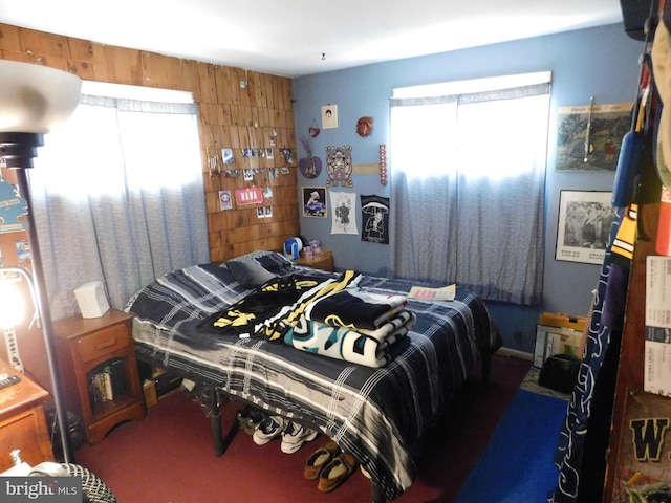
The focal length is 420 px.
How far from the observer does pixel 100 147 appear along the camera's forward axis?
2.64 m

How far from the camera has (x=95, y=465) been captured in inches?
91.5

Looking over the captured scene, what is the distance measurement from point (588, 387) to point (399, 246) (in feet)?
8.50

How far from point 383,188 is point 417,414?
2.16 m

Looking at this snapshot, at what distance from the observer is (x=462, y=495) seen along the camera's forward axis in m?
2.03

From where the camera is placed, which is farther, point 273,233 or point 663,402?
point 273,233

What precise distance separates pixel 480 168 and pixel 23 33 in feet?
9.79

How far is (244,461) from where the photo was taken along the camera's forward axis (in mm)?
2311

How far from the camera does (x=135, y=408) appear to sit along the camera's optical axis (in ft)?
8.75

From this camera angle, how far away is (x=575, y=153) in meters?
2.85

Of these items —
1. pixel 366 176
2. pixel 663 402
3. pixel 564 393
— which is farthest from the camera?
pixel 366 176

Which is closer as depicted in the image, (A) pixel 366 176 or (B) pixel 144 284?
(B) pixel 144 284

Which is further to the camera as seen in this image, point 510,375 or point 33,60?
point 510,375

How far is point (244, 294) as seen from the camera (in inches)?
118

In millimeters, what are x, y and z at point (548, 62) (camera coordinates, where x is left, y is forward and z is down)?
(-1439, 2836, -1276)

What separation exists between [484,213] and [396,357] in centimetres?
167

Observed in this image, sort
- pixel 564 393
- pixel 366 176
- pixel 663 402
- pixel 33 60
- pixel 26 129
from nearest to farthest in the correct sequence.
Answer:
pixel 663 402, pixel 26 129, pixel 33 60, pixel 564 393, pixel 366 176

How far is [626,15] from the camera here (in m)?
1.15

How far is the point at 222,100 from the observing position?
339cm

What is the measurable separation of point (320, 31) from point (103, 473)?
111 inches

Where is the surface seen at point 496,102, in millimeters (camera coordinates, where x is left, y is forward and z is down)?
(-1145, 2992, -1063)

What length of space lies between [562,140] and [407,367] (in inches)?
78.3

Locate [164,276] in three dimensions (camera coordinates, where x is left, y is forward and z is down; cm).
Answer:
(120, 294, 17)
